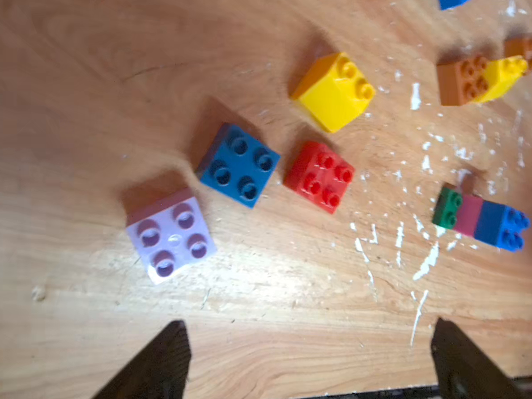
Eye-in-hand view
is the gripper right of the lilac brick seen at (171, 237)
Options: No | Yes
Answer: Yes
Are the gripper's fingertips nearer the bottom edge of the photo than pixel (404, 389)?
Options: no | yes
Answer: no
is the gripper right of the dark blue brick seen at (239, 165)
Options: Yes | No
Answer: Yes
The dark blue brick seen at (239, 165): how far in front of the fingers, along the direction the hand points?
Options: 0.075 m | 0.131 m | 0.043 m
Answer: 0.075 m
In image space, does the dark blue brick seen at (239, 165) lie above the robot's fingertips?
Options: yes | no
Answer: yes
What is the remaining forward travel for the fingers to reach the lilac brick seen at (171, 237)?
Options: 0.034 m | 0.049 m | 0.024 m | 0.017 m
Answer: 0.049 m
